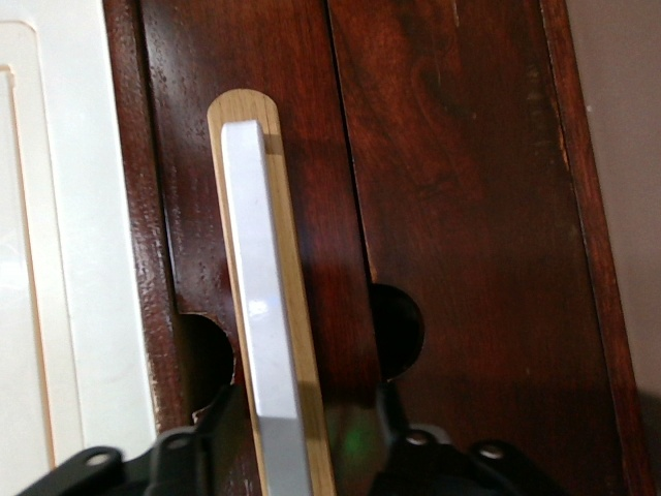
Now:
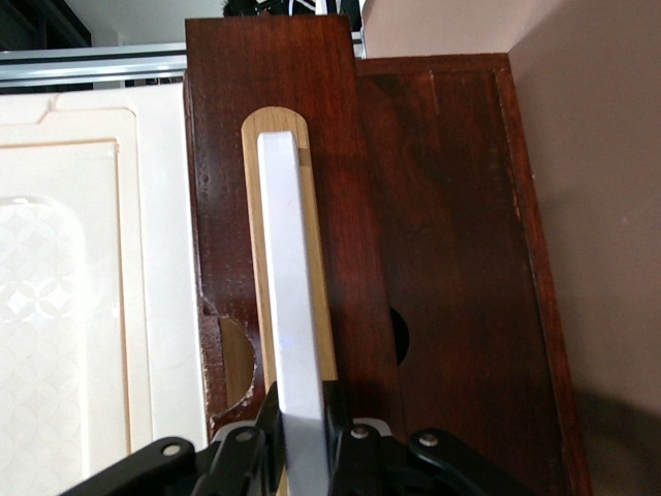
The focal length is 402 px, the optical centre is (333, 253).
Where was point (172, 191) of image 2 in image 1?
[96, 140]
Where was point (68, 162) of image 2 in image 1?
out of view
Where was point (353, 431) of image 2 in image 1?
on the gripper
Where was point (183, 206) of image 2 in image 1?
[112, 160]
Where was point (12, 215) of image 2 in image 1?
out of view
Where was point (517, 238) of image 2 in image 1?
[565, 192]
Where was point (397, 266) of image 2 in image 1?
[407, 233]
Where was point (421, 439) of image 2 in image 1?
on the gripper
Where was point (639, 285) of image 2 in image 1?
out of view
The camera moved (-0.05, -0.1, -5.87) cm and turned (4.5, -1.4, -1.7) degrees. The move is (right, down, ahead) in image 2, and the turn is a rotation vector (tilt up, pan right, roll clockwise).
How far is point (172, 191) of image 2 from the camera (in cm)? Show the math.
In image 1: (96, 140)
Lens distortion: small
Corrected for the turn = (96, 140) rotated by (-4.5, 1.4, 1.7) degrees = (116, 168)
Disparity in x = 116 − 172 = -56 px
Pixels from centre = 116 − 333 = -217 px
Depth = (focal length × move right − pixels from centre × move ahead) ÷ disparity = (402 × (-0.05) − (-217) × (-5.87)) ÷ (-56) = (-20.1 − 1273.79) ÷ (-56) = -1293.89 ÷ (-56) = 23.1 cm
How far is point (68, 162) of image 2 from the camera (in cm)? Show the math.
In image 1: out of view, so can't triangulate
Depth ≈ 22.9 cm
